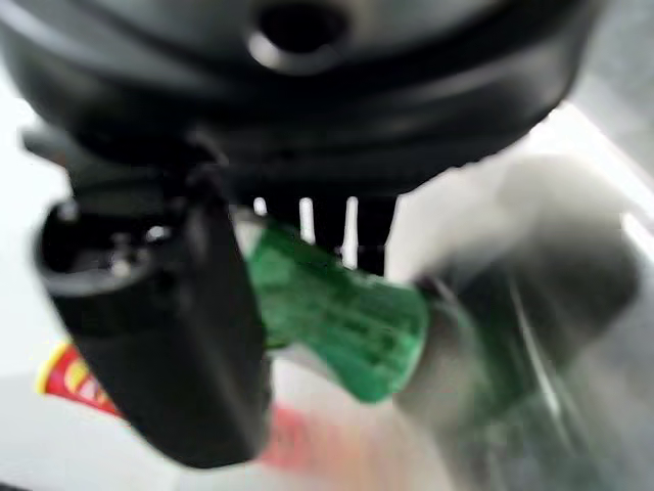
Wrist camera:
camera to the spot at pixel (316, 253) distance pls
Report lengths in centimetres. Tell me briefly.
The depth of the spot at pixel (316, 253) is 11.3 centimetres.
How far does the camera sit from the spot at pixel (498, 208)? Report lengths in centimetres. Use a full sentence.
The distance from the camera to the spot at pixel (498, 208) is 9.9 centimetres.
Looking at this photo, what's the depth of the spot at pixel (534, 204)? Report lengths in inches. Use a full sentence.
In camera coordinates, the spot at pixel (534, 204) has a depth of 3.4 inches.
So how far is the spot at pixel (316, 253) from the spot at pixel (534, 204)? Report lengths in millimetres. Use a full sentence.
The direct distance between the spot at pixel (316, 253) and the spot at pixel (534, 204) works out to 69 millimetres.
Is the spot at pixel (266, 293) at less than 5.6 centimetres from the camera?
no
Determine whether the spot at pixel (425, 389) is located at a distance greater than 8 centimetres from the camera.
yes
